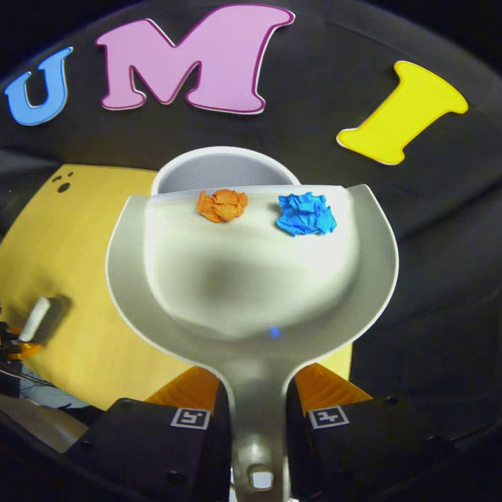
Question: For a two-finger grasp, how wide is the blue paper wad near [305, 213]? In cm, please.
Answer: About 4.4 cm

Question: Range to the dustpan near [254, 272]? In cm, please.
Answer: About 17.0 cm

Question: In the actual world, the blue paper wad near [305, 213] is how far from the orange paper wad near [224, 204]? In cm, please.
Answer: About 6.7 cm

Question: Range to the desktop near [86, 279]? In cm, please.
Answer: About 40.3 cm

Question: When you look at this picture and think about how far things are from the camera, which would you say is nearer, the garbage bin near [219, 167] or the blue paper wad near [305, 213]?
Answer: The blue paper wad

